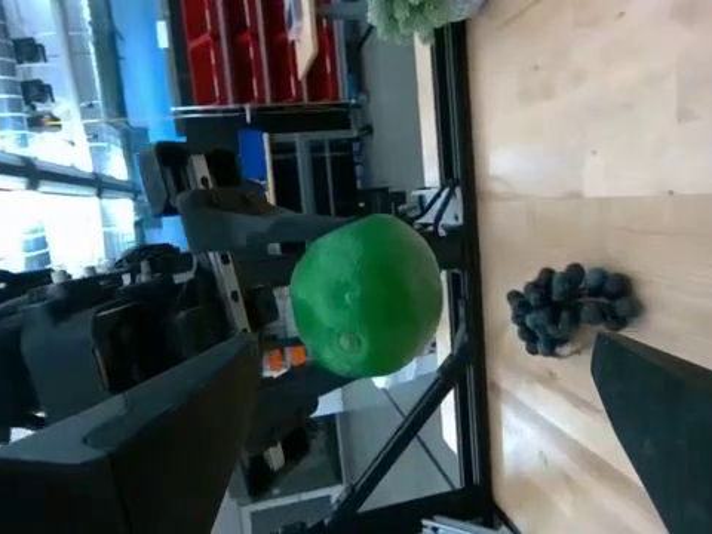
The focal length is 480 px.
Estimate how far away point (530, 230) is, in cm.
50.3
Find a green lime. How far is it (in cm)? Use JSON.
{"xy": [365, 279], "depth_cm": 17.9}
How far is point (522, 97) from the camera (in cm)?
48.4
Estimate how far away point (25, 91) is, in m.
3.842
